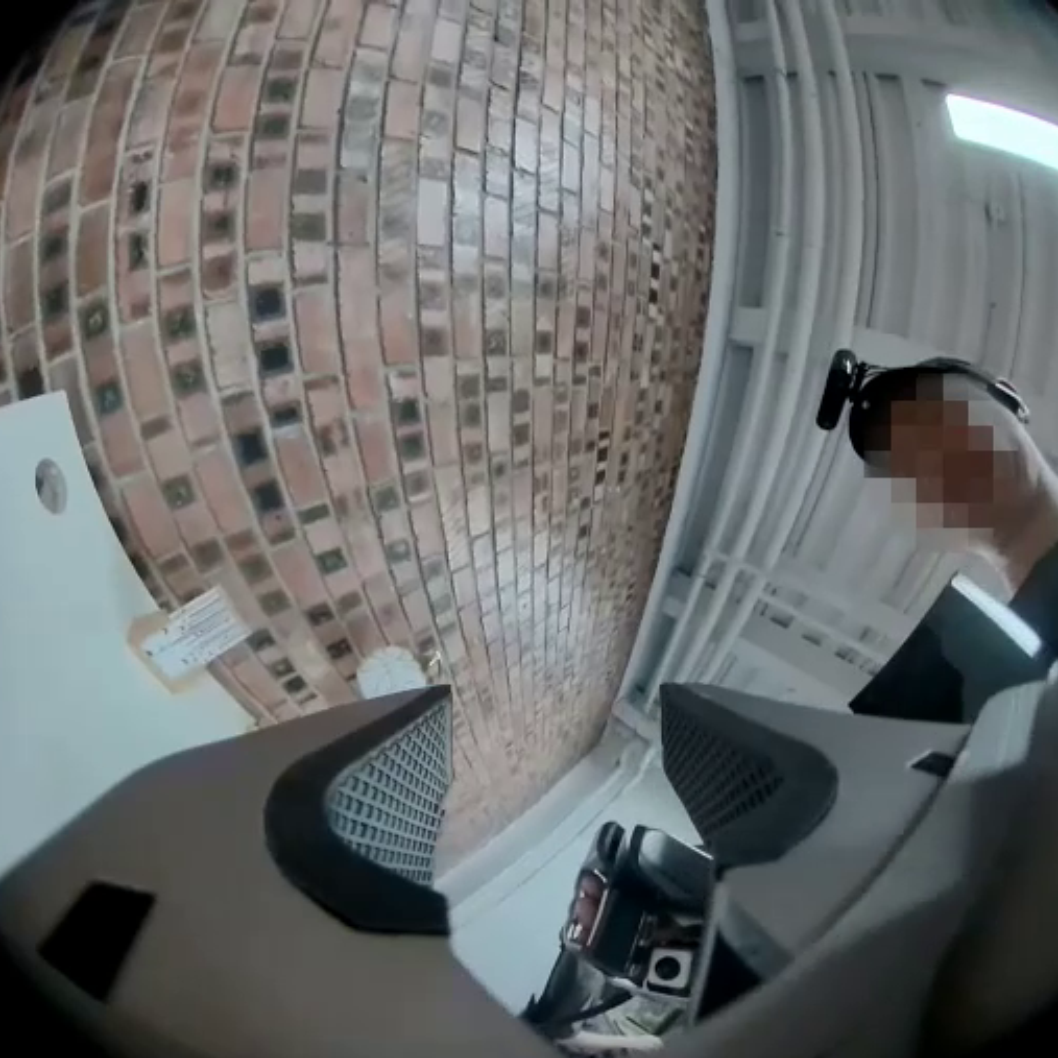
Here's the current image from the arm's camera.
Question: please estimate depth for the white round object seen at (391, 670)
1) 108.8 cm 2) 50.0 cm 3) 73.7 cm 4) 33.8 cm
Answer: 2

